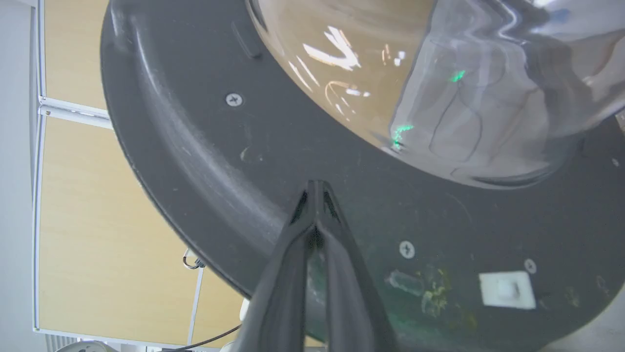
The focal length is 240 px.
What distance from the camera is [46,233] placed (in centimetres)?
66.1

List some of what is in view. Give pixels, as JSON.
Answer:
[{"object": "glass bowl", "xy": [439, 73]}]

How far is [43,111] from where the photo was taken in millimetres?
605

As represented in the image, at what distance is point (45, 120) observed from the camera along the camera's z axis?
1.993ft

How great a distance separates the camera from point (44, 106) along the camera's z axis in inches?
23.80
